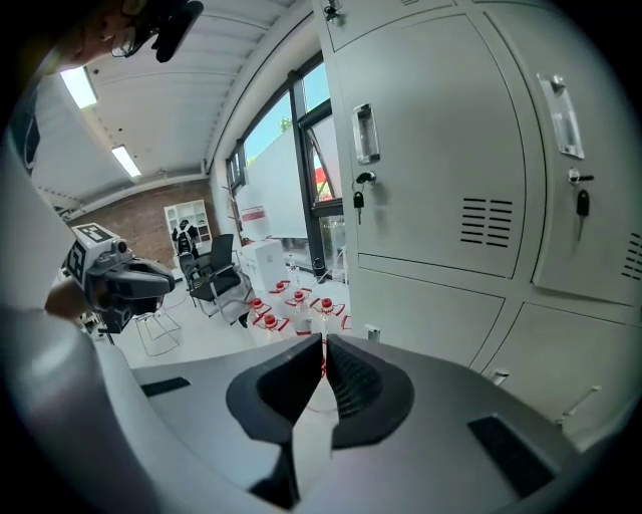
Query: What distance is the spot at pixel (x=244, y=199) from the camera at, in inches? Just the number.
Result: 46.6
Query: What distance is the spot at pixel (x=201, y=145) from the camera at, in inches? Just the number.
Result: 91.2
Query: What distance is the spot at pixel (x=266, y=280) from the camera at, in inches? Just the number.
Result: 52.5
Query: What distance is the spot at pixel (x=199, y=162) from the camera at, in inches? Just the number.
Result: 119.4
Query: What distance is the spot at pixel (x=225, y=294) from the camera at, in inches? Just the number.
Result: 92.7
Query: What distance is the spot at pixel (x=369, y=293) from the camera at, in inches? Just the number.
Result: 12.8
